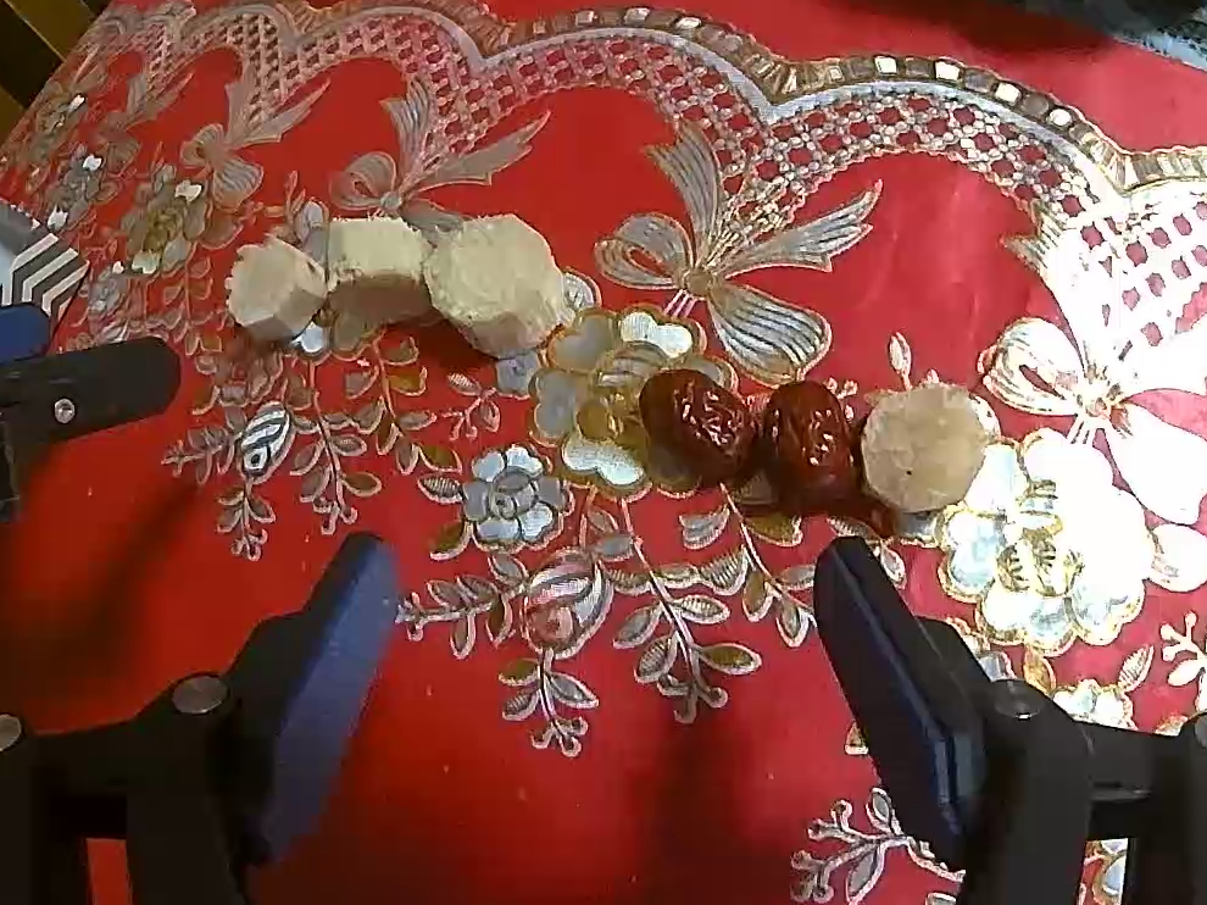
Suppose the image were accidentally flipped horizontally. Would the pale peeled chunk at (495, 281) then show up to the left or right of the similar pale chunk at (272, 281)?
1: left 2: right
-> 1: left
For a grab at the centre of this view, which way should the robot correct to get the similar pale chunk at (272, 281), right or left?
1: right 2: left
-> 2: left
